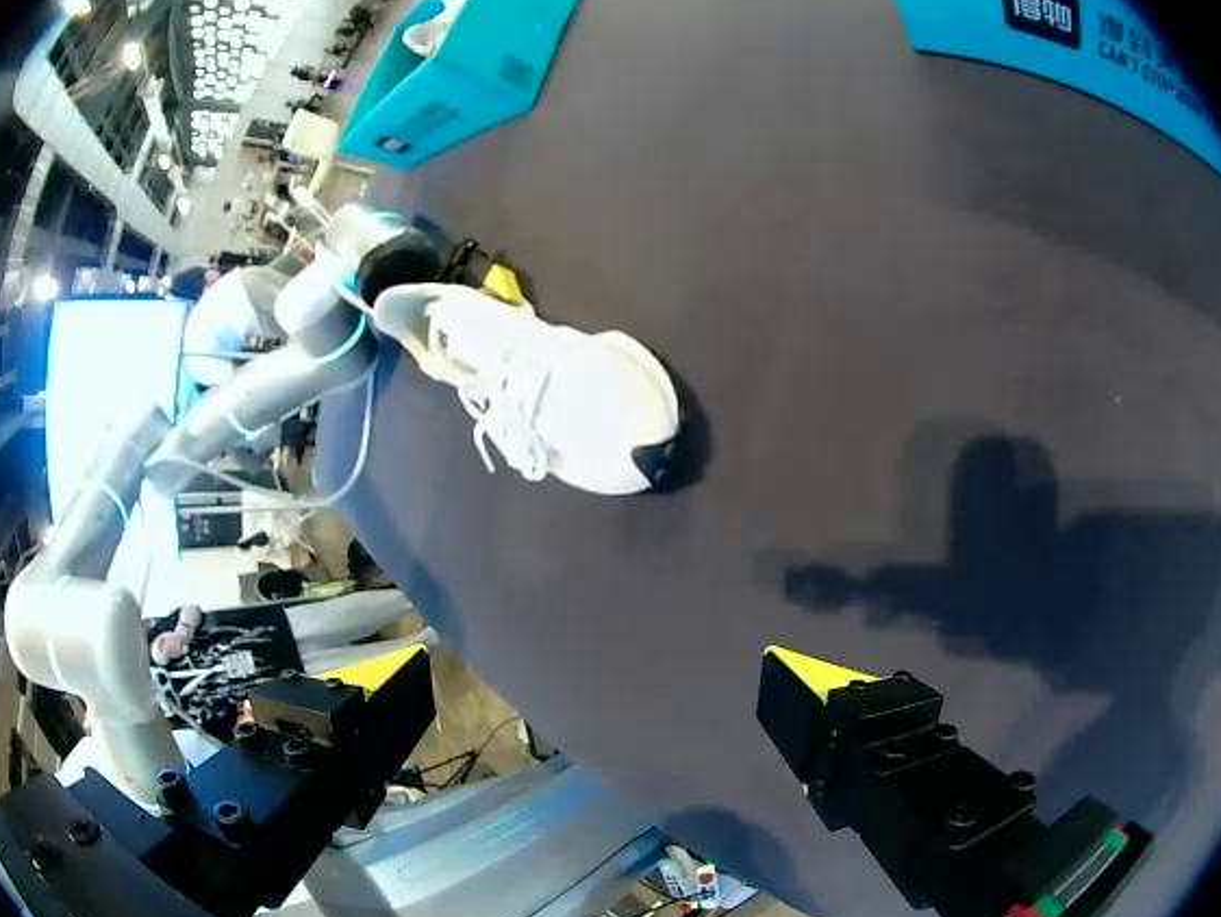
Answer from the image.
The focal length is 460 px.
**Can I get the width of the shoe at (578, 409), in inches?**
Around 3.7 in

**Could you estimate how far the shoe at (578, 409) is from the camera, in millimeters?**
Around 266 mm

